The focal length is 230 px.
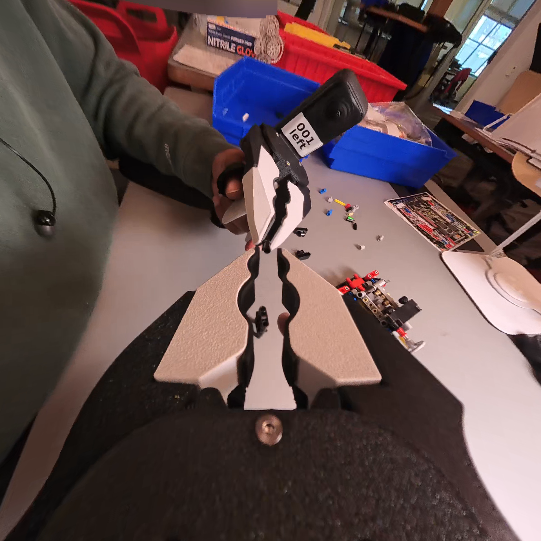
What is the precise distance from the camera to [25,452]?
15.3 centimetres

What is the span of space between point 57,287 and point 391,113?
0.769 meters

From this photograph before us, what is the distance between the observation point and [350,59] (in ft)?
2.712

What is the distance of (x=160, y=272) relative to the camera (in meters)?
0.262

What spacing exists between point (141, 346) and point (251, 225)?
107 mm

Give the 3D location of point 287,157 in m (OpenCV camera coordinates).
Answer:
(0.017, -0.116, 0.233)

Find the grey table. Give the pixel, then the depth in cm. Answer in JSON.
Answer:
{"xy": [351, 257], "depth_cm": 36.4}

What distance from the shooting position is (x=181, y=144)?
0.984 ft

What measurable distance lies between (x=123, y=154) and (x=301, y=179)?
0.288 m

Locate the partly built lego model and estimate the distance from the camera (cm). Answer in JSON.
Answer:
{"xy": [380, 301], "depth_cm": 27.6}

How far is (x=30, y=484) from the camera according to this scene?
0.476 ft

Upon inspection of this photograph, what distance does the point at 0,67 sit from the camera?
0.163m

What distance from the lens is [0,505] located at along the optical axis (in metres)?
0.149

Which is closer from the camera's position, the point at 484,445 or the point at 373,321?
the point at 373,321

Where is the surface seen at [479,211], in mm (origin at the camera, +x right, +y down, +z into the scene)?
(1626, -462, 1766)

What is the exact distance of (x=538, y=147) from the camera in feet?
1.124

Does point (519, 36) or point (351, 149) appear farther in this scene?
point (519, 36)

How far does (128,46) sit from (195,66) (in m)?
0.208

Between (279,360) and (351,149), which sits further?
(351,149)
